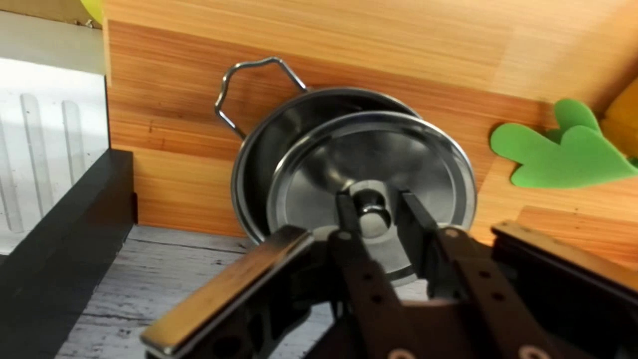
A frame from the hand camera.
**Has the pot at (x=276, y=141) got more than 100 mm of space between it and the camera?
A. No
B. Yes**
B

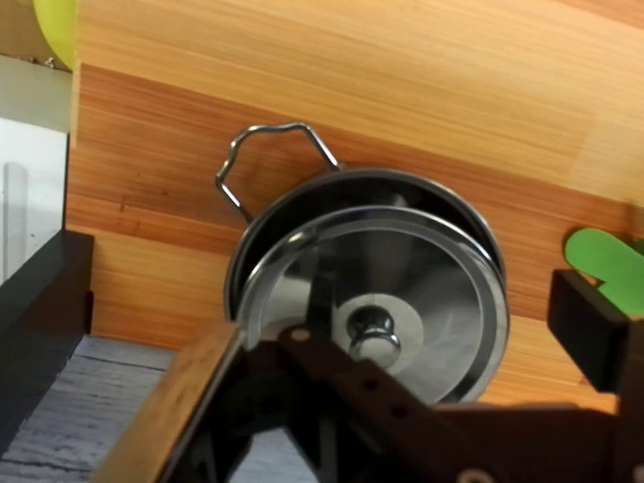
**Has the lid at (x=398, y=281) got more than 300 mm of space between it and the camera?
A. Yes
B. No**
B

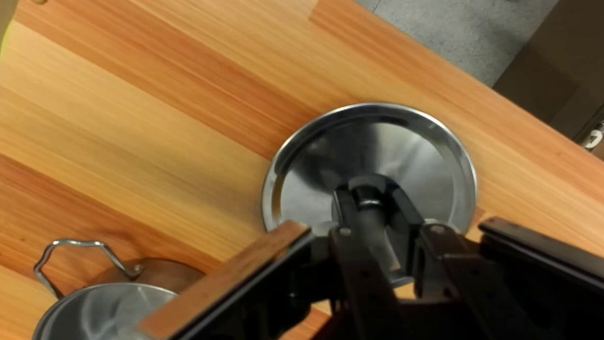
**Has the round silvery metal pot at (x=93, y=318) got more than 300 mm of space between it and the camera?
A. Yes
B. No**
B

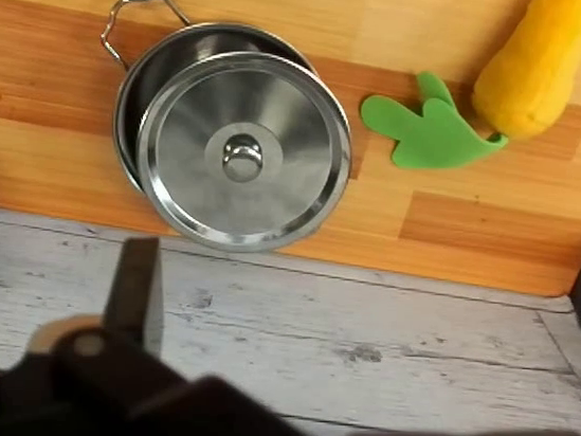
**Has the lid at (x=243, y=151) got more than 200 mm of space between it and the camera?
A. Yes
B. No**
A

